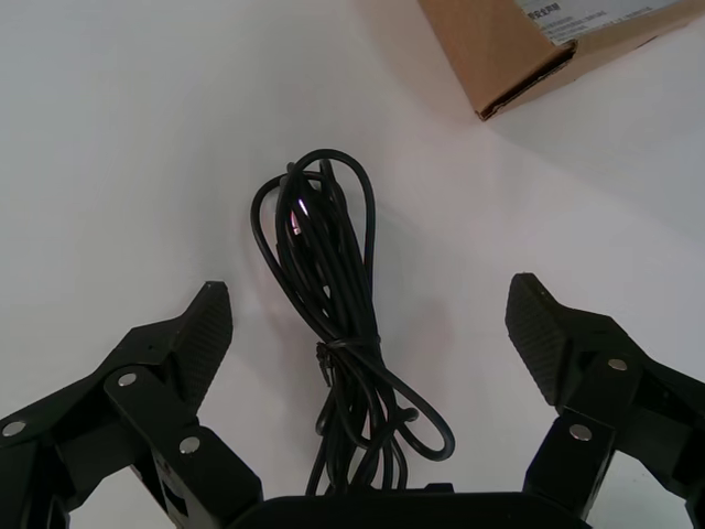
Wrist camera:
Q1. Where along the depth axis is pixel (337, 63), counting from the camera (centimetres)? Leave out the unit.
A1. 17.9

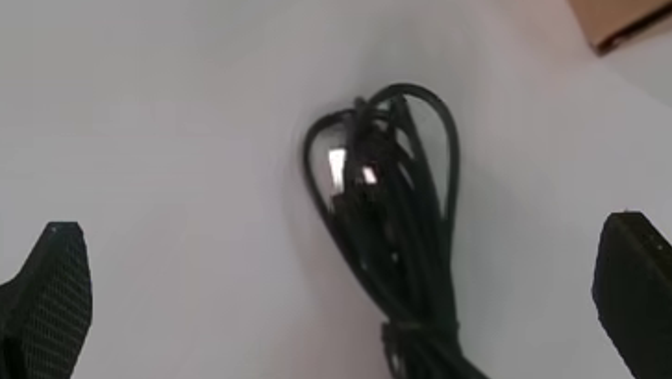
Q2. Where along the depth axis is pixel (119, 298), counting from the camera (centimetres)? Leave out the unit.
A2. 19.1

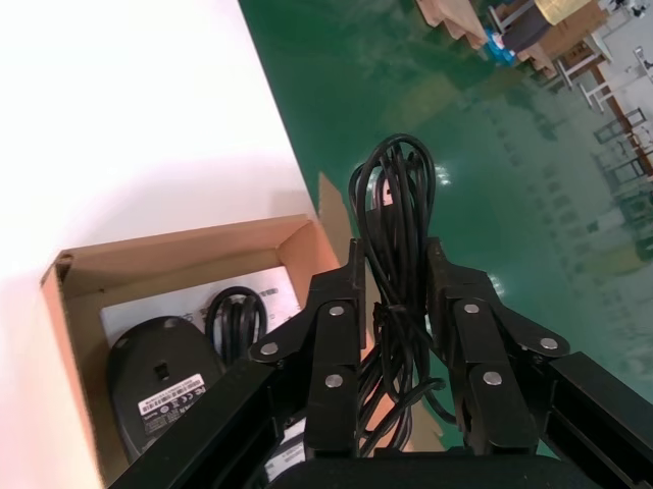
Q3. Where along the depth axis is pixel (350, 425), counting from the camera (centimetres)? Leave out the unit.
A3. 7.5

